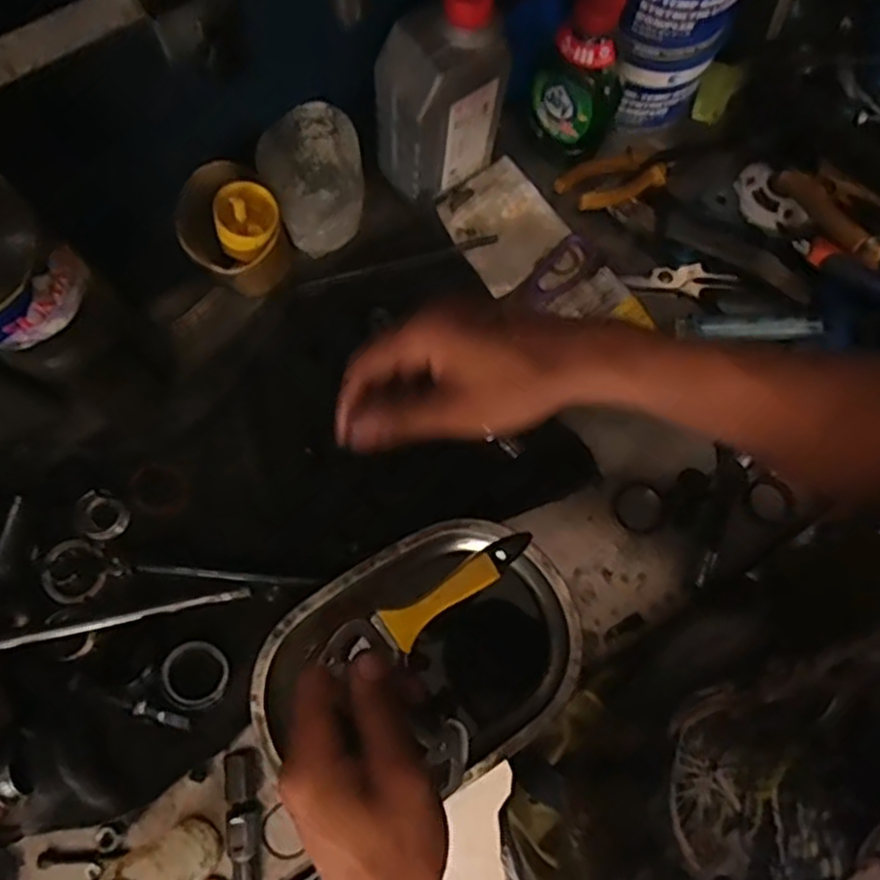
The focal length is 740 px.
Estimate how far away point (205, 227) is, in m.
0.492
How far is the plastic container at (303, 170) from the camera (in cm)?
53.9
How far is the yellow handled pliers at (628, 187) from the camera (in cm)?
59.3
